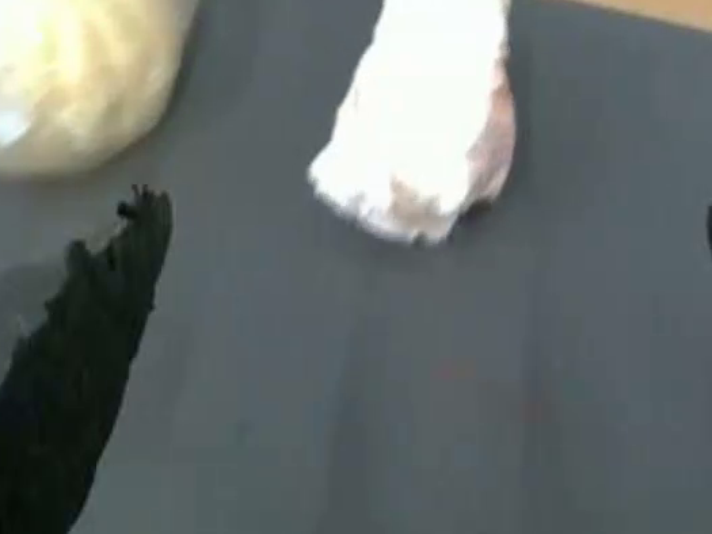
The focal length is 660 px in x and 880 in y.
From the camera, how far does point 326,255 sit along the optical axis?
21.5cm

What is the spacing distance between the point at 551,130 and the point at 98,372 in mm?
188

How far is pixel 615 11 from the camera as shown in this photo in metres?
0.28

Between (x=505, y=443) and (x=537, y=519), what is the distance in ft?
0.06

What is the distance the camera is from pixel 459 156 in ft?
0.69

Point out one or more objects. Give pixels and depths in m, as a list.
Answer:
- crumpled white tissue [423,103]: 0.205 m

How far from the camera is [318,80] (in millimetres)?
249

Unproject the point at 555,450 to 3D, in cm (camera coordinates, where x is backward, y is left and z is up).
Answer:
(-18.9, -5.8, -4.0)

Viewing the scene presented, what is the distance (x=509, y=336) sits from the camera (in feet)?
0.67

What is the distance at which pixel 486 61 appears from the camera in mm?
209

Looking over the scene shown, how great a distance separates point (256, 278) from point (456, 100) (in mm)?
76

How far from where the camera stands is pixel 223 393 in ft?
0.64

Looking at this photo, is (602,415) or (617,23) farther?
(617,23)

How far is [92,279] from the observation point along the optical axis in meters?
0.10

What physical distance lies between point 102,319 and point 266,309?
0.341 feet

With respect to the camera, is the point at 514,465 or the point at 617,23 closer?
the point at 514,465

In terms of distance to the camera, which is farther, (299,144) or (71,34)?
(299,144)

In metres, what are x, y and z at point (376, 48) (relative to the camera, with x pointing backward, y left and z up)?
(-0.212, -0.007, 0.054)
